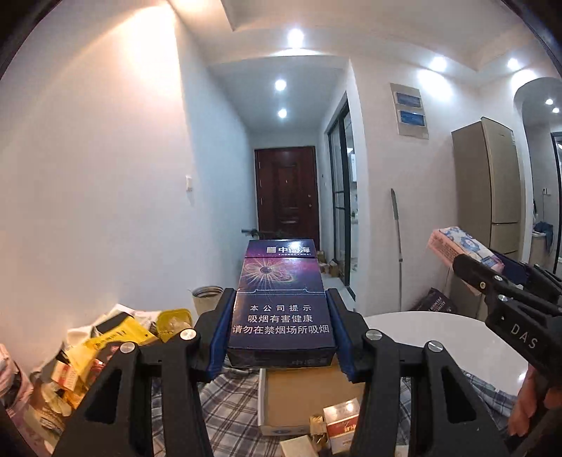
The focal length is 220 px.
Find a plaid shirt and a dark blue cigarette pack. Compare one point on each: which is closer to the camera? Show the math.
Plaid shirt: pixel (229, 400), depth ≈ 33.3 cm
Dark blue cigarette pack: pixel (281, 327), depth ≈ 9.3 cm
Depths: 9.3 < 33.3
Answer: dark blue cigarette pack
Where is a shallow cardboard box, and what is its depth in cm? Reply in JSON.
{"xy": [297, 394], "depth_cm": 35.0}
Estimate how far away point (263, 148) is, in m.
4.03
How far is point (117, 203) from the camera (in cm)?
65.6
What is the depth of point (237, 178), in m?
2.68
